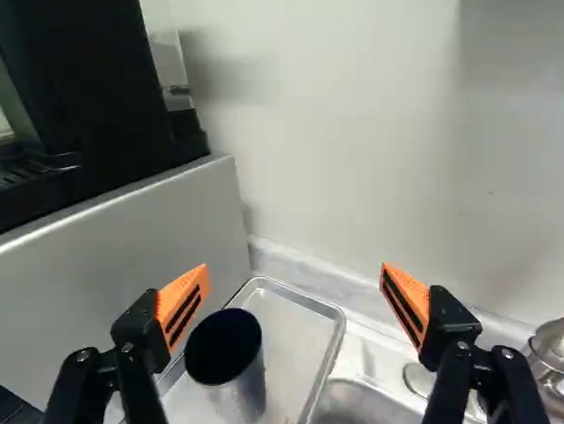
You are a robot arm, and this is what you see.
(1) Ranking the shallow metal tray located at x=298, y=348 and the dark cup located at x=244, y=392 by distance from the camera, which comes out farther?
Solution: The shallow metal tray is more distant.
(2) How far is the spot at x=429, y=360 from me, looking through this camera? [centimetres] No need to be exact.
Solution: About 11 cm.
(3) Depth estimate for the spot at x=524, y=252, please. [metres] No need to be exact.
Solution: Somewhere near 0.28 m.
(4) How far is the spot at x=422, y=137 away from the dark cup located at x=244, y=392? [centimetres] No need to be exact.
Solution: 39 cm
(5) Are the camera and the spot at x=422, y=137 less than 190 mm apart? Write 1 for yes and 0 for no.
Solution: 0
